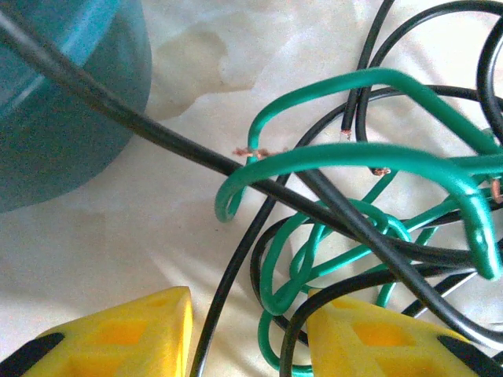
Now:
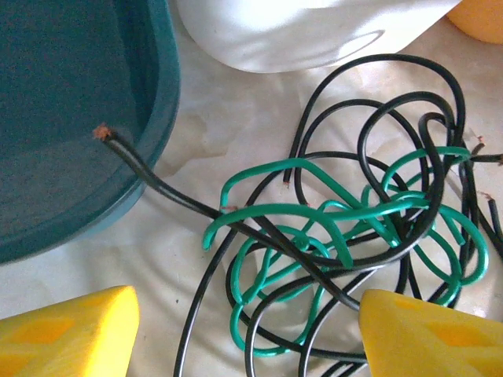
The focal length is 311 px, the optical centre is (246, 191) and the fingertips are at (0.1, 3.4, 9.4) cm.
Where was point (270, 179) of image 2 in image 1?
[322, 126]
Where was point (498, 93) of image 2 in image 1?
out of view
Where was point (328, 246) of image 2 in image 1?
[412, 224]
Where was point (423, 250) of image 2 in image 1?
out of view
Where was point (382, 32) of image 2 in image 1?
out of view
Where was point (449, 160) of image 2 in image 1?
out of view
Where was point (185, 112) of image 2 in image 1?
[195, 28]
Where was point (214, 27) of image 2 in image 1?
out of view
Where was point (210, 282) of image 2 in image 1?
[239, 269]
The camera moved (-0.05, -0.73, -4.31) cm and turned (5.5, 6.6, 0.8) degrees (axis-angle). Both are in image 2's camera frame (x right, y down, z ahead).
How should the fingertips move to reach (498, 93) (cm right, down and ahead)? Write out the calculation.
In image 1: out of view, so can't triangulate
Estimated depth: about 19.7 cm
Right of the camera: about 16.3 cm
Down from the camera: about -6.3 cm
Offset = (right, down, depth) - fingertips = (16.3, -6.3, 19.7) - (0.1, 3.4, 9.4) = (16.2, -9.7, 10.3) cm
Would the fingertips close on that exact spot? no
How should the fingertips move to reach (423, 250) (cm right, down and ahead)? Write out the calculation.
In image 1: out of view, so can't triangulate
Estimated depth: about 15.2 cm
Right of the camera: about 8.8 cm
Down from the camera: about 3.0 cm
Offset = (right, down, depth) - fingertips = (8.8, 3.0, 15.2) - (0.1, 3.4, 9.4) = (8.7, -0.4, 5.8) cm
Would the fingertips close on that exact spot? no
